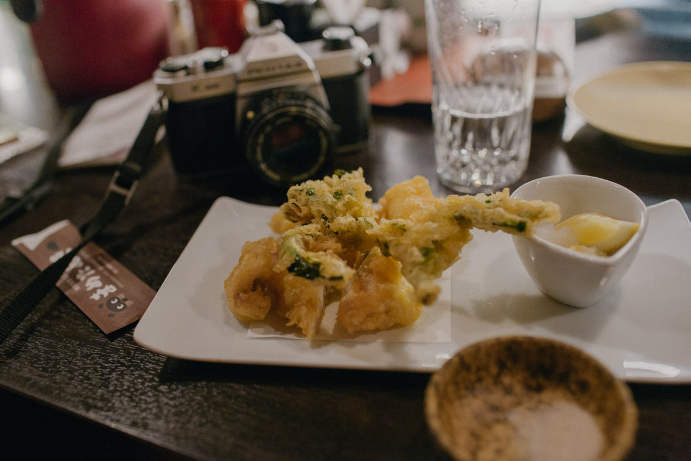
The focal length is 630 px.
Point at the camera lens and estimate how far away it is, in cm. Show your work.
Position in the image: (288, 137)
Endpoints: (269, 94), (307, 178)
Span in the image = √((307 − 269)² + (178 − 94)²) = 92 px
Real span ≈ 6.1 cm
Distance from the camera = focal length × real span / span in the image = 630 × 6.1 / 92 = 41.8 cm
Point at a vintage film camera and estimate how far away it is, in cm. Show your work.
Position in the image: (267, 103)
Endpoints: (165, 120), (367, 89)
Span in the image = √((367 − 165)² + (120 − 89)²) = 204 px
Real span ≈ 13.7 cm
Distance from the camera = focal length × real span / span in the image = 630 × 13.7 / 204 = 42.3 cm
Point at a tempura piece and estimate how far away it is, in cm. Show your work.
Position in the image: (501, 212)
Endpoints: (441, 208), (561, 216)
Span in the image = √((561 − 441)² + (216 − 208)²) = 120 px
Real span ≈ 5.3 cm
Distance from the camera = focal length × real span / span in the image = 630 × 5.3 / 120 = 27.8 cm
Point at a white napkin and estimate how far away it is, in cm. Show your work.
Position in the image: (109, 128)
Endpoints: (61, 167), (154, 86)
Span in the image = √((154 − 61)² + (167 − 86)²) = 123 px
Real span ≈ 10.1 cm
Distance from the camera = focal length × real span / span in the image = 630 × 10.1 / 123 = 51.7 cm
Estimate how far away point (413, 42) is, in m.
0.616
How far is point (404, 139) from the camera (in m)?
0.484
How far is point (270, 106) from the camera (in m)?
0.404
